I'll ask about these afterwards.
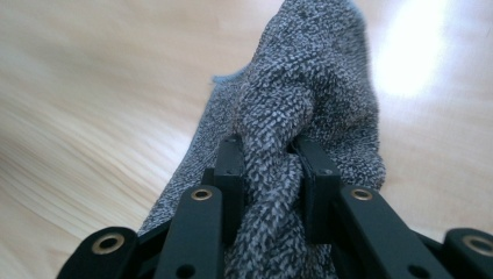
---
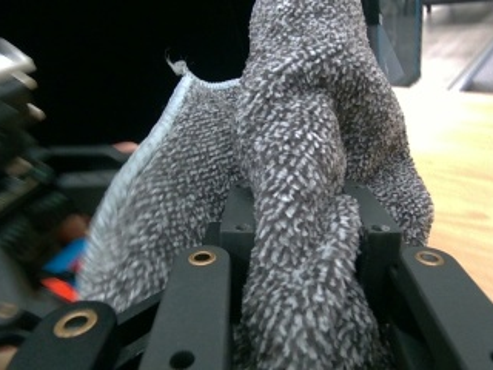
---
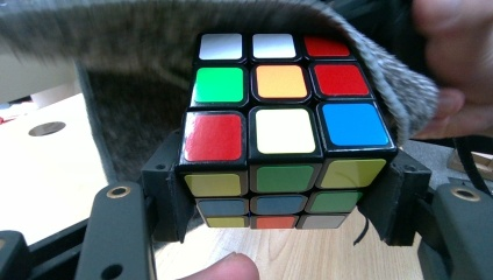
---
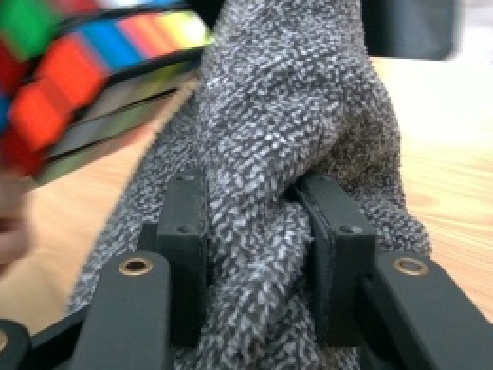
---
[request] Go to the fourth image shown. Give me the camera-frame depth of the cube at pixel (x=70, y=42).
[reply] Roughly 9.7 cm
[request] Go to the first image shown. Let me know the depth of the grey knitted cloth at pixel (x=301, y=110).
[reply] Roughly 9.0 cm
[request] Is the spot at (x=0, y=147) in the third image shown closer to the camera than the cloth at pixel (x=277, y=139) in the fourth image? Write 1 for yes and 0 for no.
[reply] 0
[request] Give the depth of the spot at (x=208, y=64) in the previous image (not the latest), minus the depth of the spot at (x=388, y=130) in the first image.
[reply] -7.7 cm
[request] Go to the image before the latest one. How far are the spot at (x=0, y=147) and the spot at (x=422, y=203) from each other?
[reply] Roughly 47.4 cm
